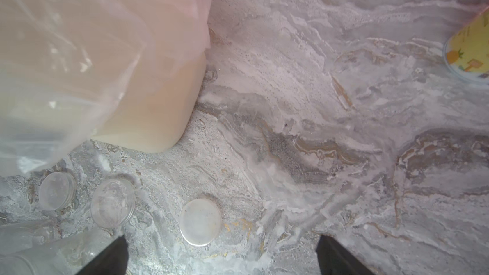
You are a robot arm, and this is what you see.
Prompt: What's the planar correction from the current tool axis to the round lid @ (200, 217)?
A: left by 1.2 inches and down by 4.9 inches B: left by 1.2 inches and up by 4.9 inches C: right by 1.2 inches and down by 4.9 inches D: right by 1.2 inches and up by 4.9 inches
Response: A

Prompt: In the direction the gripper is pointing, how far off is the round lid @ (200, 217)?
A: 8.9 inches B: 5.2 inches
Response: B

